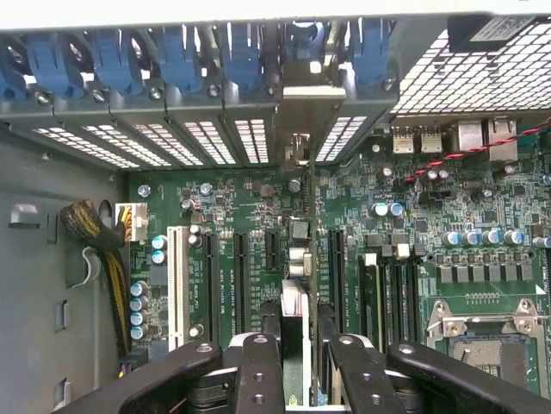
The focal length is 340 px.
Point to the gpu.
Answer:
(297, 254)

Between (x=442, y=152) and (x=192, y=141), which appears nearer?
(x=192, y=141)

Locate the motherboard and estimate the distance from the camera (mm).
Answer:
[482,216], 224 mm

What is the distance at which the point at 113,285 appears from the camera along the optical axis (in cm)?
20.8

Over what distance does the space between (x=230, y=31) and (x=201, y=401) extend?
109 mm

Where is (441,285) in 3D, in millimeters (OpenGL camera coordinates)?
(109, -49, -220)

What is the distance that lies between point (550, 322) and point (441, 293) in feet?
0.240

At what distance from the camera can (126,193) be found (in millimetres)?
229

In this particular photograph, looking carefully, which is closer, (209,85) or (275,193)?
(209,85)

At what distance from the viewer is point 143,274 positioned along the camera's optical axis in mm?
223

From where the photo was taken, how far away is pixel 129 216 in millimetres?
201

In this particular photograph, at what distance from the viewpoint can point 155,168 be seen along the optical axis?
221 mm

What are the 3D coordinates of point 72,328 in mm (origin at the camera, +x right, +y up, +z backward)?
(-104, -60, -173)

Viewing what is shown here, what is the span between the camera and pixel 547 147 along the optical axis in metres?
0.226

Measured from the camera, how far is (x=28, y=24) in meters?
0.078

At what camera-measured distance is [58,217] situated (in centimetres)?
16.4

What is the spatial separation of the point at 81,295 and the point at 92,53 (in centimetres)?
13.1

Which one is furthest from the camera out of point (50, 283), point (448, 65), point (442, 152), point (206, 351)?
point (442, 152)

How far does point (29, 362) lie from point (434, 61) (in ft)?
0.685
